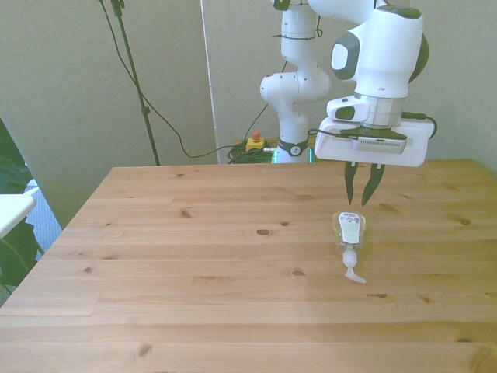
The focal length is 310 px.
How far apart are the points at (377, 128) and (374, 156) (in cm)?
5.5
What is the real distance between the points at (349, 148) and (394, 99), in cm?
11.2
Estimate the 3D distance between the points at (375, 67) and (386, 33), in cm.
4.9
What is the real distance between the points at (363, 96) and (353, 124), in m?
0.049
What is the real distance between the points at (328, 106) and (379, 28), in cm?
14.1
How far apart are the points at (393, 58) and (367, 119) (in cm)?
9.8
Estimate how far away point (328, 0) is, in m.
0.665
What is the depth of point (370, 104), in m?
0.508
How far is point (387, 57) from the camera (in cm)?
47.1
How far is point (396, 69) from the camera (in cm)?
47.6
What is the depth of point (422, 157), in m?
0.554
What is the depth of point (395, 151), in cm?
55.7
